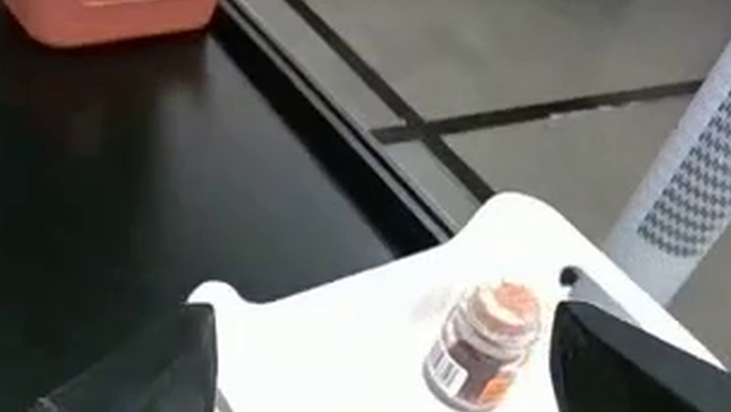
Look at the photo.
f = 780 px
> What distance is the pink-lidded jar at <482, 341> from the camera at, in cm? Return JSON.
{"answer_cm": 34.6}
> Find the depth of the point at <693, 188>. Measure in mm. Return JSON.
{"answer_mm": 1361}
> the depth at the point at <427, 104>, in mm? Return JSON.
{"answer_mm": 2295}
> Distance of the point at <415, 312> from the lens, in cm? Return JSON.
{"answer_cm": 36.3}
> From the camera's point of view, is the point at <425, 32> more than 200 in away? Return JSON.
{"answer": false}
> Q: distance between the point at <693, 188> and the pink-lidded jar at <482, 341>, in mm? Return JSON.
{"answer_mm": 1139}
